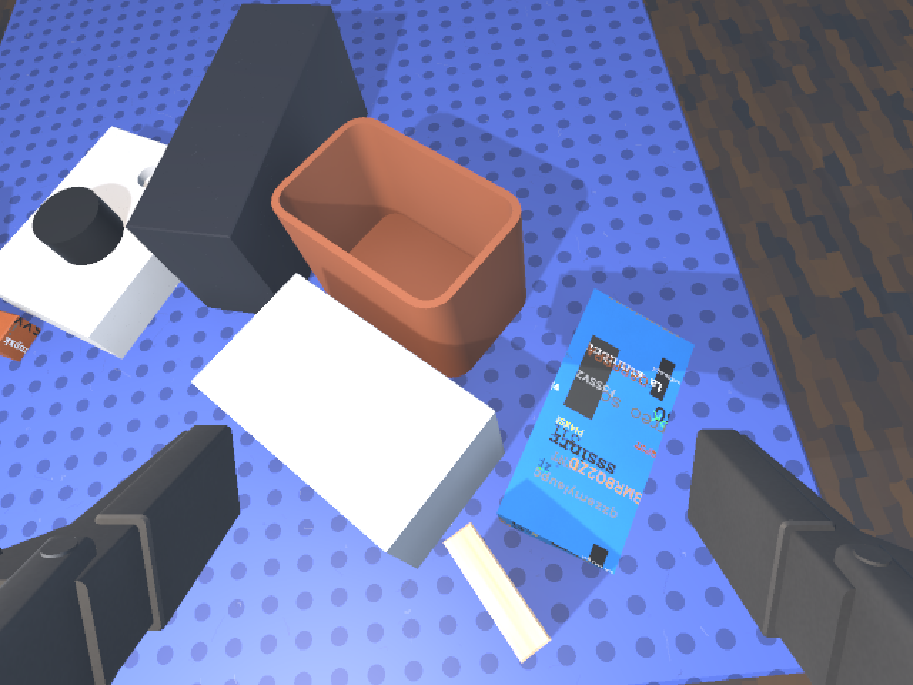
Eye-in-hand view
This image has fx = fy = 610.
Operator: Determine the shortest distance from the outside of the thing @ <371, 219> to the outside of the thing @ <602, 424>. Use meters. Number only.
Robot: 0.038
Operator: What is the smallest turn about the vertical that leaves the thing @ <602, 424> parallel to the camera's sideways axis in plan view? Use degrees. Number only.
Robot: 64
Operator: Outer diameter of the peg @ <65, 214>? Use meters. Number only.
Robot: 0.042
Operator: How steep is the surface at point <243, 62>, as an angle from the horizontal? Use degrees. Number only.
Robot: 0
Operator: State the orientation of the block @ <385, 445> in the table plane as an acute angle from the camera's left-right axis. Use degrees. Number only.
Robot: 38
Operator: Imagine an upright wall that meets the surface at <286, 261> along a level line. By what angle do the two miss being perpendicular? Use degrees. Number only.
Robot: 90
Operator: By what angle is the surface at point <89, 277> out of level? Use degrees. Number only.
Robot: 0
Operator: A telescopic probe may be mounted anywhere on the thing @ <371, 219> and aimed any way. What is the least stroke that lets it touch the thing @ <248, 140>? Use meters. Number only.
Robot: 0.010
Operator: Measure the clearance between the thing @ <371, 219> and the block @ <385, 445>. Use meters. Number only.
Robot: 0.014
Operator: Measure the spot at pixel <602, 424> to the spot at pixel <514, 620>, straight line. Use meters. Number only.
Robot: 0.119
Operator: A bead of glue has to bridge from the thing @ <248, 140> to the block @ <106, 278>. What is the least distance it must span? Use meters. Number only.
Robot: 0.009
